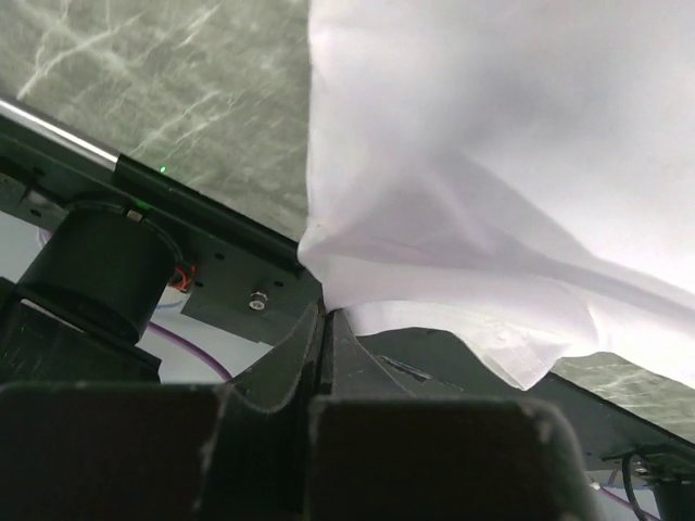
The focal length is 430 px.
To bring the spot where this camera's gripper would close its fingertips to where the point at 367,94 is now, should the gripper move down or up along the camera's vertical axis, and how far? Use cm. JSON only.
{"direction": "up", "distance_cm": 8.6}

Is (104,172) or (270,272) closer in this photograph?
(104,172)

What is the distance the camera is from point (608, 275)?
0.239 meters

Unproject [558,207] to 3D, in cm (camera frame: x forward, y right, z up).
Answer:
(21.2, 10.7, 2.8)

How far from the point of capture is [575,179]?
0.654 ft

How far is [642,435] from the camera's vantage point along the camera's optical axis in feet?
1.326

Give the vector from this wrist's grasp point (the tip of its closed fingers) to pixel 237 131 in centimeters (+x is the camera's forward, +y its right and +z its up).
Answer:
(4.6, -4.4, 7.8)

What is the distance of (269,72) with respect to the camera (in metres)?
0.170

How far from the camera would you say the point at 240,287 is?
0.280 meters

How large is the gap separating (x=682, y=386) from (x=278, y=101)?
1.187 ft

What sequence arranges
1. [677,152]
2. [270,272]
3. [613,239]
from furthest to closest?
[270,272]
[613,239]
[677,152]

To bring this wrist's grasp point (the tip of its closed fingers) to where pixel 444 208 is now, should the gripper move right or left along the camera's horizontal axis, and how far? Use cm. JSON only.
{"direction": "right", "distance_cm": 5.6}

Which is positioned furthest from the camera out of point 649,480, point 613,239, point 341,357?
point 649,480

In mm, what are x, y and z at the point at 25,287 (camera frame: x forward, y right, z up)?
(188, -144, -11)

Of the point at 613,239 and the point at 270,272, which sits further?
the point at 270,272

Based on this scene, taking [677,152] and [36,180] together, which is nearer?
[677,152]

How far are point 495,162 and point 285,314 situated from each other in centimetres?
18.0

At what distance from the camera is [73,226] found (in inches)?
8.59

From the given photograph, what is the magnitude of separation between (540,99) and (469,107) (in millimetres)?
28

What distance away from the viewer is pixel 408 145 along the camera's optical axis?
0.627 ft

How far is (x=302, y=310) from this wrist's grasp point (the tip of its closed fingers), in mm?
157

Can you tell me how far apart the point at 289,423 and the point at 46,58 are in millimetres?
205

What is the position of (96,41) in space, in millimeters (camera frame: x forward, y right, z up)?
(169, -101, 89)

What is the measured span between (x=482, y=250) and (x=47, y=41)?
0.728ft

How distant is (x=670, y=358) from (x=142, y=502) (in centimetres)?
33.2

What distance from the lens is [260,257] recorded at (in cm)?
25.6

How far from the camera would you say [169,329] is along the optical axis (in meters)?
0.355
